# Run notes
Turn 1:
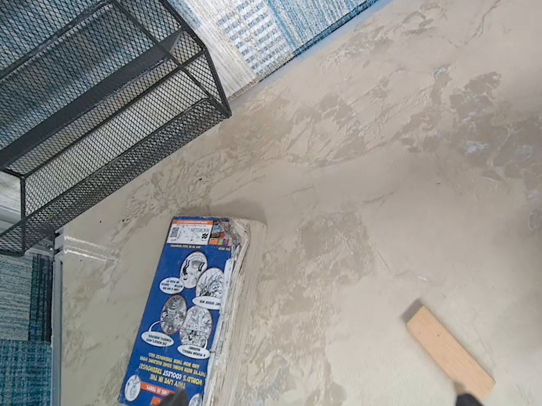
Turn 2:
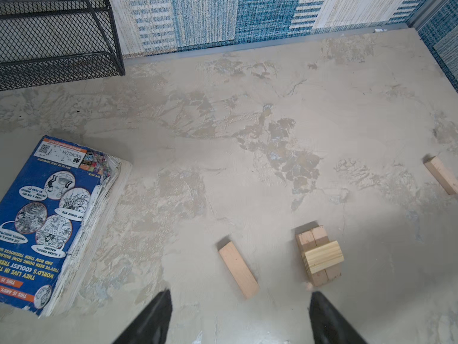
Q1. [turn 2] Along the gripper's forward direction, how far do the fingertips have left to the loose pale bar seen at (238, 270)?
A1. 140 mm

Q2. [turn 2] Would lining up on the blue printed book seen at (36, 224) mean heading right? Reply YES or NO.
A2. NO

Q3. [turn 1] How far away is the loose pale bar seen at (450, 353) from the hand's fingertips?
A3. 253 mm

